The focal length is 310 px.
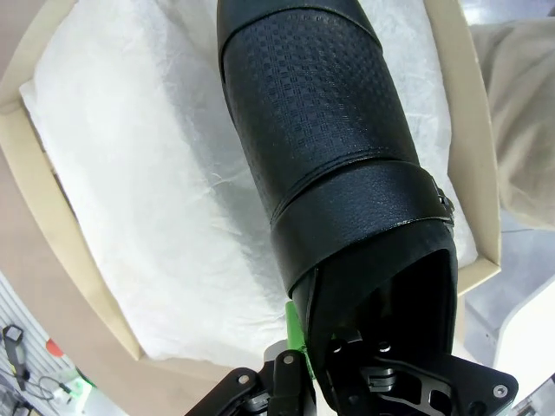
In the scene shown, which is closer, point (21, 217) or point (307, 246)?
point (307, 246)

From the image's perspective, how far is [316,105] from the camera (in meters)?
0.102

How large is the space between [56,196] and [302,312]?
324mm

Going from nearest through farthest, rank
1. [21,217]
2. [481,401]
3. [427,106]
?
[481,401] < [427,106] < [21,217]

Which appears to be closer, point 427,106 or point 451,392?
point 451,392

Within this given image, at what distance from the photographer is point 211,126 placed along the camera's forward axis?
18.4 cm

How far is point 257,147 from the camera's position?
0.381ft

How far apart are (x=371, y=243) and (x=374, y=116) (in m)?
0.046

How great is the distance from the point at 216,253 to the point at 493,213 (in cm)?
23.9

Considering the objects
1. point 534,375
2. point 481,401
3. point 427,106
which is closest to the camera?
point 481,401

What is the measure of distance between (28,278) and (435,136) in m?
0.507

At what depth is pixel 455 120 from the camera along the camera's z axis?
0.755ft

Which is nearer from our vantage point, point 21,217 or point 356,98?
point 356,98

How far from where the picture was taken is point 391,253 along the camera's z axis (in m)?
0.092

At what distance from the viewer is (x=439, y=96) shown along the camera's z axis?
0.672ft

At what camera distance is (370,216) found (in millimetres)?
93

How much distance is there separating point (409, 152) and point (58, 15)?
257 mm

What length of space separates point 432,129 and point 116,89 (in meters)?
0.233

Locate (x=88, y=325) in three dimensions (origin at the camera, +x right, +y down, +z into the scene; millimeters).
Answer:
(-278, 143, 371)

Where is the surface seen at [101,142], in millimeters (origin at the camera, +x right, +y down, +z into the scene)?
(-151, -69, 224)

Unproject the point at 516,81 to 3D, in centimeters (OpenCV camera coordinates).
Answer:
(27.1, -16.8, 26.5)

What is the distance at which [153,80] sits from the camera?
0.171 meters

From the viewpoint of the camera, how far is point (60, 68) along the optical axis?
7.80 inches
